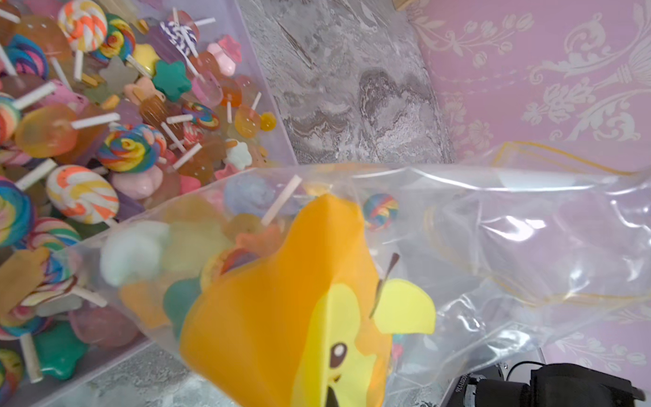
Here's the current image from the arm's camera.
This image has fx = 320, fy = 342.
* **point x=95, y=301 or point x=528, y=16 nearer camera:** Point x=95, y=301.
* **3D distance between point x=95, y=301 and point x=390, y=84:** 16.7 inches.
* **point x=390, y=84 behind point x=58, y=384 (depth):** 12.8 inches.
